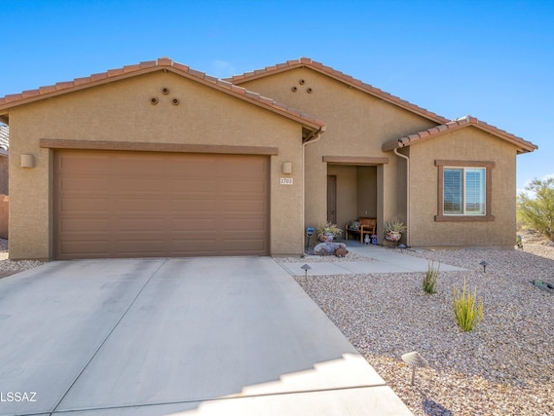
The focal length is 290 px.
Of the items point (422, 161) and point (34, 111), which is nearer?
point (34, 111)

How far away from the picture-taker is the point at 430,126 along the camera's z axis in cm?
1115

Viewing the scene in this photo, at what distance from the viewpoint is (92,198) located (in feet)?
23.0

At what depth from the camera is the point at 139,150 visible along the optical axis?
7103 mm

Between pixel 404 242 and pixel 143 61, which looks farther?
pixel 404 242

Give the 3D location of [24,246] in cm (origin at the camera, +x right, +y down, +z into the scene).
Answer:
(-601, 93, 667)

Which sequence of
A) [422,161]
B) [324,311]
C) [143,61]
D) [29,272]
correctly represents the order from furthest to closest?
[422,161] → [143,61] → [29,272] → [324,311]

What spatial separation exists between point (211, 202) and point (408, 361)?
5.97m

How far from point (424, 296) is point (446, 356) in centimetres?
187

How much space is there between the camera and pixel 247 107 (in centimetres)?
763

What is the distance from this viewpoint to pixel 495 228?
10279 mm

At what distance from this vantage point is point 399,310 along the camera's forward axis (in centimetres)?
438

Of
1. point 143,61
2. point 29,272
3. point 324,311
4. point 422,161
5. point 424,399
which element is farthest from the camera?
point 422,161

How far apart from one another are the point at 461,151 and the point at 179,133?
8.99 meters

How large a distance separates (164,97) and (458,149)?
30.6 feet

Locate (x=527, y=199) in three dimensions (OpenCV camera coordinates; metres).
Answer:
(11.23, -0.40, 13.75)

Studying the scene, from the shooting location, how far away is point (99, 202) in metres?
7.04

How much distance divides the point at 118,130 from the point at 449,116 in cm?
1118

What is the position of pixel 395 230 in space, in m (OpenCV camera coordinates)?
(3.91, 0.74, 9.90)

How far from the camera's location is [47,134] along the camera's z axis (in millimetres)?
6691

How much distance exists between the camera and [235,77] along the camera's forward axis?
9.77 m

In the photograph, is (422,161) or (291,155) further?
(422,161)

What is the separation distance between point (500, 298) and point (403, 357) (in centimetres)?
363
